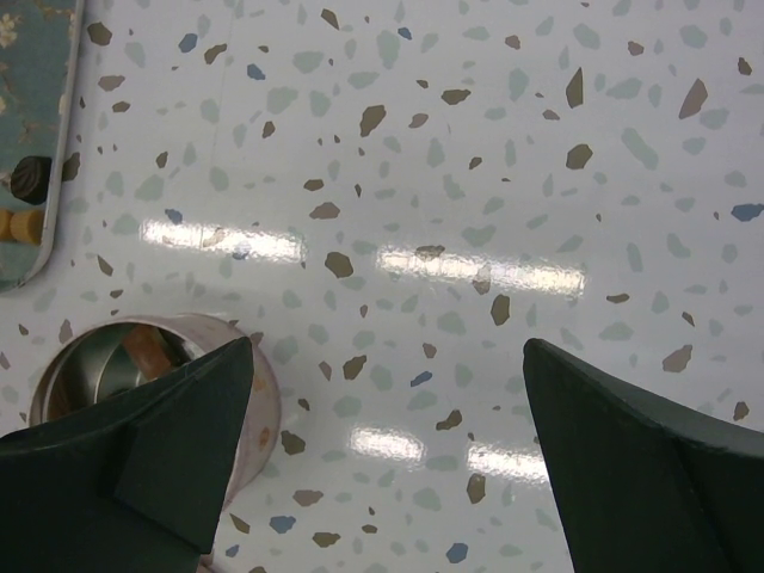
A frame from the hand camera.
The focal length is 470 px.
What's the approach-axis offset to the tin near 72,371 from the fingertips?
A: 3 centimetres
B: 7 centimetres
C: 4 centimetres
B
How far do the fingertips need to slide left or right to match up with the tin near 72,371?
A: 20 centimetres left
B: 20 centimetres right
A
